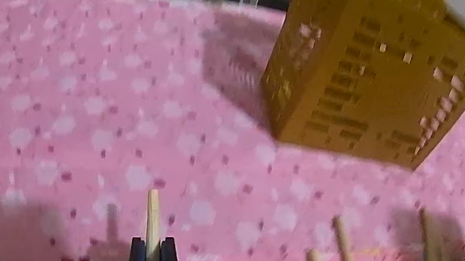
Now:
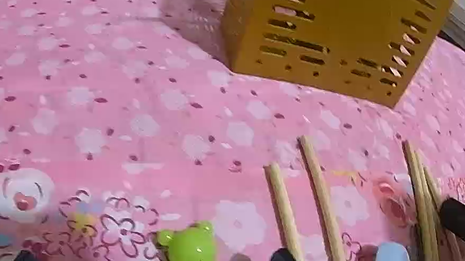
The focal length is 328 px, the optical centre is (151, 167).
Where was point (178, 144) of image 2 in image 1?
[233, 233]
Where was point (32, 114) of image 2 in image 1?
[91, 197]
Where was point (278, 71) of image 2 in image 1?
[318, 144]
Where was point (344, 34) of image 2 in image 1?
[384, 114]
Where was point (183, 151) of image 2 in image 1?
[238, 239]
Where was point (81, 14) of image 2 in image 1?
[124, 65]
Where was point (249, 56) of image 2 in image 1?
[295, 131]
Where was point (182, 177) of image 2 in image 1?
out of view
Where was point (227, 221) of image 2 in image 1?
out of view
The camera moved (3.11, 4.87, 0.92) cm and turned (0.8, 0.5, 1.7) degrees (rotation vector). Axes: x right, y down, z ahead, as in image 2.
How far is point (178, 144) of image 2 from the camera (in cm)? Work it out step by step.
Match in image 1: (233, 233)
Lens distortion: small
Without the rotation = (233, 233) rotated by (-0.8, -0.5, -1.7) degrees = (232, 235)
Disparity in y = 235 - 144 = 91 px
Pixels from centre = 235 - 167 = 68 px
Depth = (focal length × move down - pixels from centre × move ahead) / disparity = (328 × 4.87 - 68 × 0.92) / 91 = (1597.36 - 62.56) / 91 = 1534.8 / 91 = 16.9 cm
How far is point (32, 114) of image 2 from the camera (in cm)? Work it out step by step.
Match in image 1: (91, 197)
Lens distortion: too large to triangulate
Depth ≈ 16.8 cm
